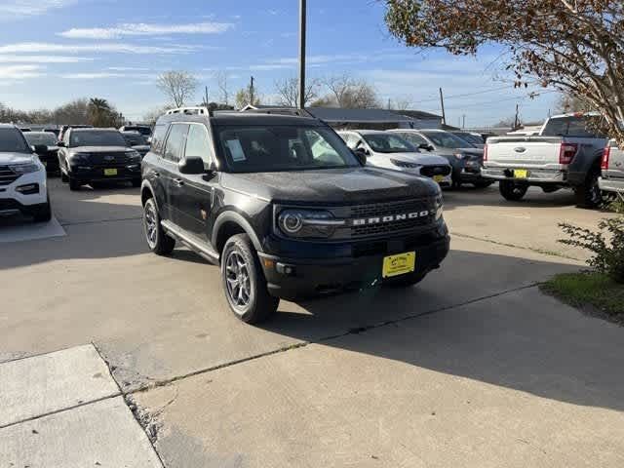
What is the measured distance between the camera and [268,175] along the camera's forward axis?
426 cm

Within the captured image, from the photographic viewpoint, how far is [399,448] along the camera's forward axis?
258 cm

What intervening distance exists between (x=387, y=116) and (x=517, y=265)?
176 ft

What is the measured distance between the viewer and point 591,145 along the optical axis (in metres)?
9.55

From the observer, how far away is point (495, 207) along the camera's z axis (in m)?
10.3

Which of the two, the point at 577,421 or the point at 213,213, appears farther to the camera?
the point at 213,213

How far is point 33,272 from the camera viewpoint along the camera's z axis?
5.79 meters

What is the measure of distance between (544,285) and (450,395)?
2.50 metres

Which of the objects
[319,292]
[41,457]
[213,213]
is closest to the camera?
[41,457]

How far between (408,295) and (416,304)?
0.23m

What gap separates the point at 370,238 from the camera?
3773mm

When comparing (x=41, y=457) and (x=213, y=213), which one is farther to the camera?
(x=213, y=213)

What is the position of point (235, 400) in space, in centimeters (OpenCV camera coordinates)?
(-47, 101, 306)

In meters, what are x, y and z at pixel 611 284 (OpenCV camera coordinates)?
(2.89, 0.48, 4.83)

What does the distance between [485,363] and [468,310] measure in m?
1.02

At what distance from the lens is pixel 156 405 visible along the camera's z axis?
3.02 meters

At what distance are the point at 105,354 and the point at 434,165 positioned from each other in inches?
337

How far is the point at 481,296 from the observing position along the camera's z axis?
15.8ft

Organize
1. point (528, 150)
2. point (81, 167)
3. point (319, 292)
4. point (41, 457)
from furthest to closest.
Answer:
point (81, 167), point (528, 150), point (319, 292), point (41, 457)

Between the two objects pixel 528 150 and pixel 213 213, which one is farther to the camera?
pixel 528 150

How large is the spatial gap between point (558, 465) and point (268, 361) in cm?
189

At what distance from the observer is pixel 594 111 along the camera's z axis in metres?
5.29

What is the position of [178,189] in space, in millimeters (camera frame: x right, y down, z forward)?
(-1402, -467, 5285)
